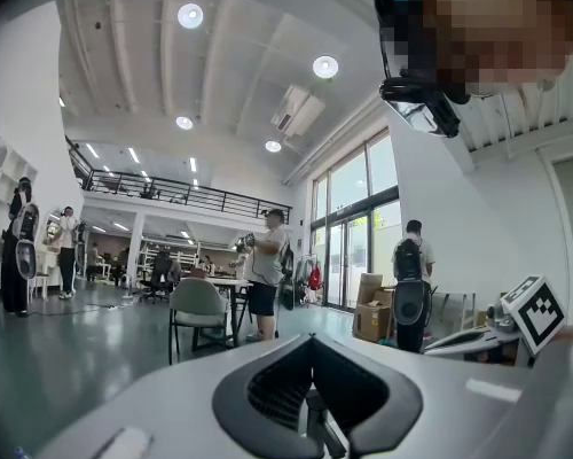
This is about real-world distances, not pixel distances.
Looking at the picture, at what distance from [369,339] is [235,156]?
739.2 centimetres

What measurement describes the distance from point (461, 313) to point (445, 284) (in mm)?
492

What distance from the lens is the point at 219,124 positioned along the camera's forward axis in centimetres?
614.6

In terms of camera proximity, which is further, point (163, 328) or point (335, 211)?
point (335, 211)

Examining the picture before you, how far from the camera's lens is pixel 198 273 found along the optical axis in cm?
180.0

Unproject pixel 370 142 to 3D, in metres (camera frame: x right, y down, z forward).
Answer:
(2.236, -2.454, 4.221)

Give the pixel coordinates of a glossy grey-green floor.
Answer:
[65,362]

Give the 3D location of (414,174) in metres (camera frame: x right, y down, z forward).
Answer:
(2.246, -1.049, 2.571)

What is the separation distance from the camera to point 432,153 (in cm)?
226.9

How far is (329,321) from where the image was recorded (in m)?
3.006

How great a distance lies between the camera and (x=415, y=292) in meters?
1.393

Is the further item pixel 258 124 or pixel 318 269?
pixel 258 124

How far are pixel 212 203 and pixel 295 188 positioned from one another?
345.7 centimetres

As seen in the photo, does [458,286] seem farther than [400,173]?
No

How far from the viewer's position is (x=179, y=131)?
19.699 feet

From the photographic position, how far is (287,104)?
14.143 feet

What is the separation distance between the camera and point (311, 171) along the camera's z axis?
6275mm

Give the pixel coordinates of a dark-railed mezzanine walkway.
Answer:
(167,195)

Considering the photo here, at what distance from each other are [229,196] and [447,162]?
21.557 feet
